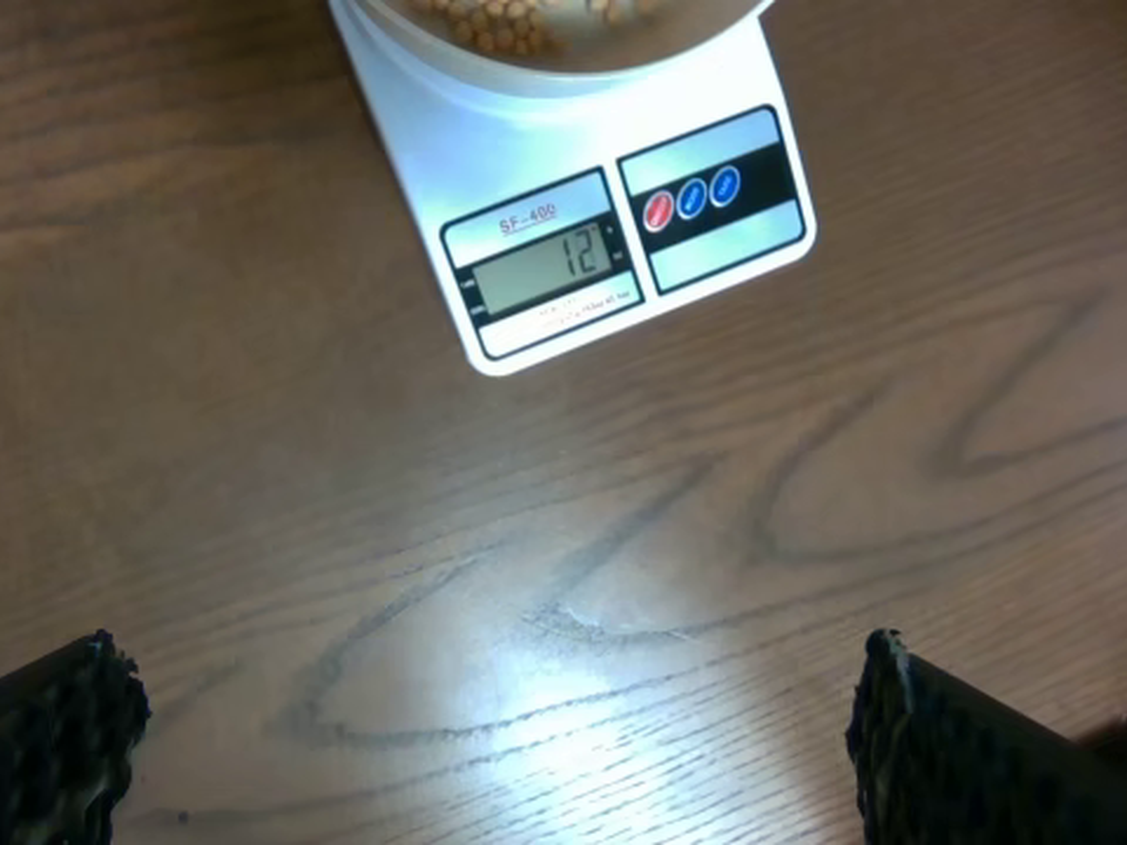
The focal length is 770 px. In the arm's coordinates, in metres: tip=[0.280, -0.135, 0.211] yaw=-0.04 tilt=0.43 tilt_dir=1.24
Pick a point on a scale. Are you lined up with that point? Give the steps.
Scale: pixel (609, 198)
Spot straight below the gripper: (432, 482)
Offset right in the image ≈ 0.066 m
Offset up in the image ≈ 0.112 m
Image right, in the arm's axes = (cos(yaw), sin(yaw)) = (cos(-0.04), sin(-0.04)) = (0.999, -0.040)
Image up, in the arm's axes = (-sin(yaw), cos(yaw)) = (0.040, 0.999)
Move = offset right · image right + offset up · image up = 0.066 · (0.999, -0.040) + 0.112 · (0.040, 0.999) = (0.070, 0.109) m
Target = tip + move = (0.280, -0.135) + (0.070, 0.109) = (0.350, -0.026) m
Length of the move = √(0.070² + 0.109²) = 0.130 m
Lined up (within 0.02 m)? 0.130 ≥ 0.02, so no
